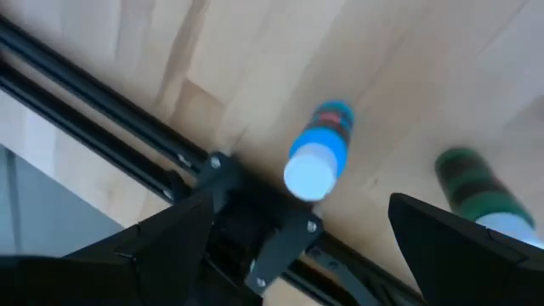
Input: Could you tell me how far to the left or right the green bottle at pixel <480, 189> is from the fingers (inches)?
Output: 4.4 to the right
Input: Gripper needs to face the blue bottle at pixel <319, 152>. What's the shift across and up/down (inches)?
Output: 0.5 to the right / 0.2 up
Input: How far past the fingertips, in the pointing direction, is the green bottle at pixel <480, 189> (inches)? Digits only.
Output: 1.9
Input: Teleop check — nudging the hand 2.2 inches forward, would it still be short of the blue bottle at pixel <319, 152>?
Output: no
